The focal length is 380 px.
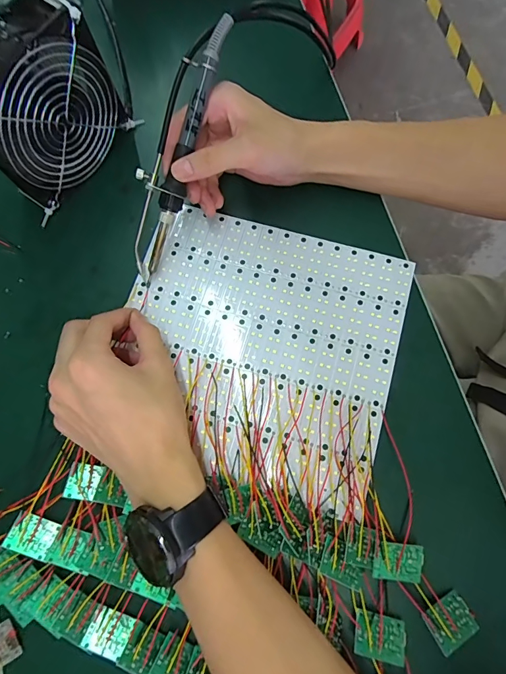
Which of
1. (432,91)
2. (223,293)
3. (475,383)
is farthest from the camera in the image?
(432,91)

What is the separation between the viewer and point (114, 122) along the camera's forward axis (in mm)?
364

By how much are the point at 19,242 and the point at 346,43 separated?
1410 millimetres

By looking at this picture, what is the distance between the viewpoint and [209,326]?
0.340 m

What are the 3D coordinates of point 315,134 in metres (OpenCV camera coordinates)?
(0.053, -0.171, 0.326)

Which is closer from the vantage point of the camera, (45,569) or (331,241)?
(45,569)

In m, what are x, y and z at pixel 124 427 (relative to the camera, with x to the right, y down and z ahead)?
(-0.083, 0.059, 0.248)

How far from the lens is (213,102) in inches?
12.30

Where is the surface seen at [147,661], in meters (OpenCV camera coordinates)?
(-0.073, 0.224, 0.265)

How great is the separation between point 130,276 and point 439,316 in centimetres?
38.8

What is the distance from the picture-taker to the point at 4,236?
369 mm

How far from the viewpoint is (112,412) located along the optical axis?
24.8 centimetres

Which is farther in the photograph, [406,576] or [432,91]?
[432,91]

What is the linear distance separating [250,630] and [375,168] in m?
0.352

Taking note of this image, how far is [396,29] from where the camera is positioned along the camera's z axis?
4.384 ft

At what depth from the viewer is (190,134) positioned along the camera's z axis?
309mm

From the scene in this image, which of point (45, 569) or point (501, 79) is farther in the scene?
point (501, 79)

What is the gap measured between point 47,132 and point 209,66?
0.468 feet

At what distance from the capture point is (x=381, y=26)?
1322 mm

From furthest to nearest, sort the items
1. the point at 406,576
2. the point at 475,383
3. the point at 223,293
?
1. the point at 475,383
2. the point at 223,293
3. the point at 406,576

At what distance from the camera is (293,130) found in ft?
1.053

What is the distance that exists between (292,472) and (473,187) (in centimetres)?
28.7

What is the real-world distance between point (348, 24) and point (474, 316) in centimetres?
124.8
